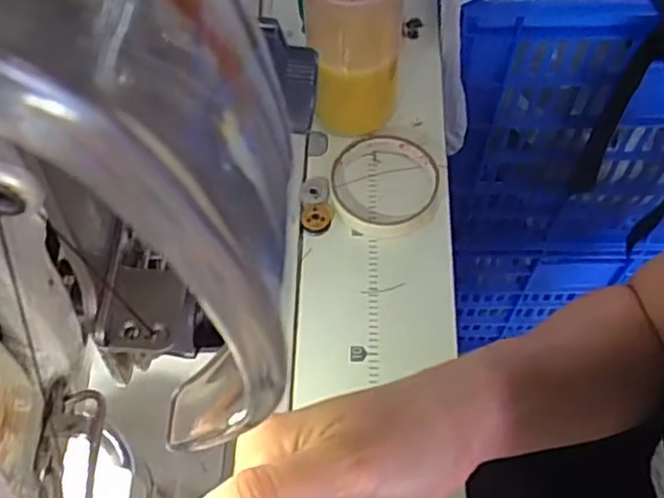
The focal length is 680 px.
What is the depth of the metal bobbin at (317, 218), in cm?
52.6
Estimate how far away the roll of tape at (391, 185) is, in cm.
53.2
